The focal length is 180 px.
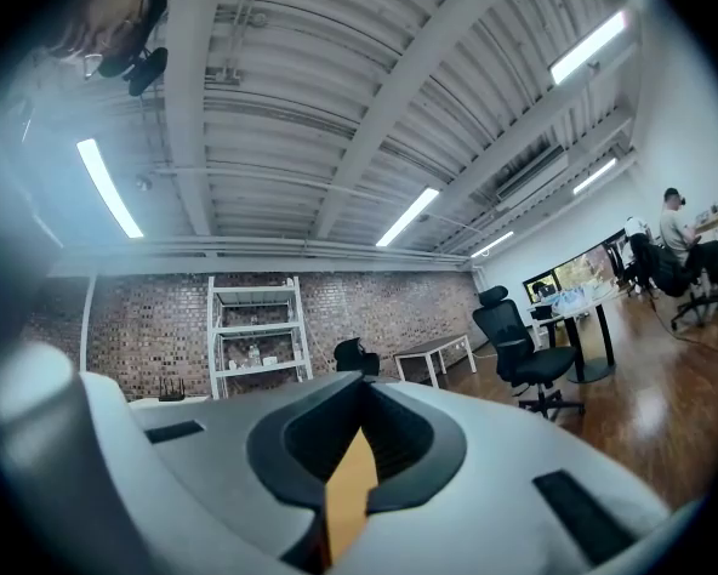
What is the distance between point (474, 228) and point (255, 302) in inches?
164.48

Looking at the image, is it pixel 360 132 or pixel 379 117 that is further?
pixel 360 132

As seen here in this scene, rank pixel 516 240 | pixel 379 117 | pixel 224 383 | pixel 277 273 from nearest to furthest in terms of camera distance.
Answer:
pixel 379 117 → pixel 224 383 → pixel 277 273 → pixel 516 240

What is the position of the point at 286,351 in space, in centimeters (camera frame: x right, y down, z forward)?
(-92.3, 81.9, 220.8)

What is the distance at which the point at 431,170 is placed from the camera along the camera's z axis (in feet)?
6.60

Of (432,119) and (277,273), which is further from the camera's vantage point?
(277,273)

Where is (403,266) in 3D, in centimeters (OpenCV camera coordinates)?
(92.7, -44.3, 374.0)

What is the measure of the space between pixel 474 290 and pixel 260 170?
5.72 m

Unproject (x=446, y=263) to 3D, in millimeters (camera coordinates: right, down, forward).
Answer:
(2344, -619, 4553)

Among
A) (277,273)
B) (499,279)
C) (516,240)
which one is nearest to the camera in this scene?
(277,273)

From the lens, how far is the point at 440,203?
247.3cm

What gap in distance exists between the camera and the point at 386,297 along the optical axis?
325.6 centimetres

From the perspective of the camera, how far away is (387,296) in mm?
3285

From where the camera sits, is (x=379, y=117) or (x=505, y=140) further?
(x=505, y=140)

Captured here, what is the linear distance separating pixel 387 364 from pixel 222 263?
2856 millimetres

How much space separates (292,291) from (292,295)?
19.1 centimetres

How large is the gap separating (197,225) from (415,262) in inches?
152.45

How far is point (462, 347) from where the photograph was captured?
3.70 metres

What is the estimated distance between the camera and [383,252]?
3.11m

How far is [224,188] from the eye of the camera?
5.211 feet

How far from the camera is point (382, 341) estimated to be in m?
2.90

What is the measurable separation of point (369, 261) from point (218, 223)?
8.151 feet

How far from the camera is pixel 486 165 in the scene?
5.763 feet
